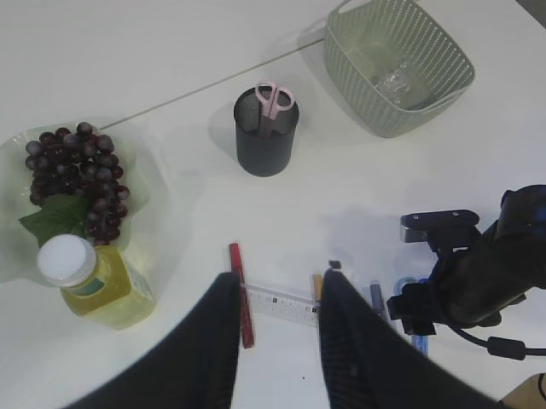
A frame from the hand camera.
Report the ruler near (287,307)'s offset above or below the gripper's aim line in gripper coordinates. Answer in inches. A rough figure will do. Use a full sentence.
In gripper coordinates, the vertical correction needed to align with the ruler near (287,307) is 10 in down.
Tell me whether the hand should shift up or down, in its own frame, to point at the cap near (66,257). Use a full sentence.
To aim directly at the cap near (66,257), the end effector must shift, in its own frame, down.
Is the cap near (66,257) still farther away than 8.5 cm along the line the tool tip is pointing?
yes
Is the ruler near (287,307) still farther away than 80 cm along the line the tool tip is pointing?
no
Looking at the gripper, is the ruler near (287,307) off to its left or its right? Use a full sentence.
In this image, the ruler near (287,307) sits on the gripper's right.
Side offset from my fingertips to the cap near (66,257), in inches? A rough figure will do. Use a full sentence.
The side offset from the fingertips to the cap near (66,257) works out to 7 in left.
